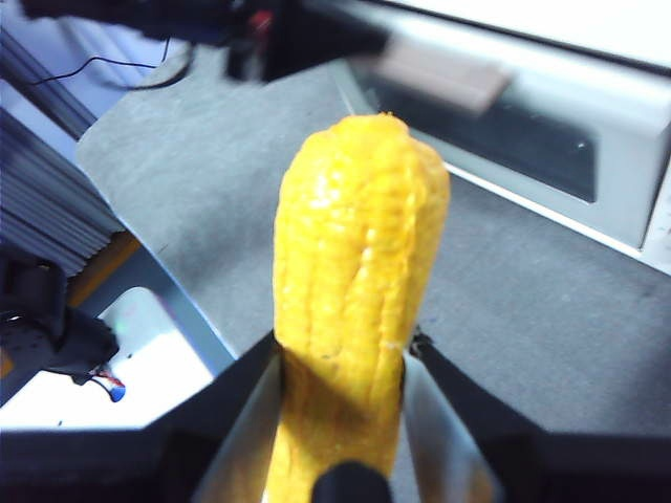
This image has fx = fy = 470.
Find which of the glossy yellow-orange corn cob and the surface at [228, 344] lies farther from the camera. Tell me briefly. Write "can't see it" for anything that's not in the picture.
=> Farther: the surface at [228, 344]
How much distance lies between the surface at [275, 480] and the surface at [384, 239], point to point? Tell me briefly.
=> Approximately 7.1 cm.
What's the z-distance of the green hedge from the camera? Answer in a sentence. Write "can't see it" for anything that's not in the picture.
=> can't see it
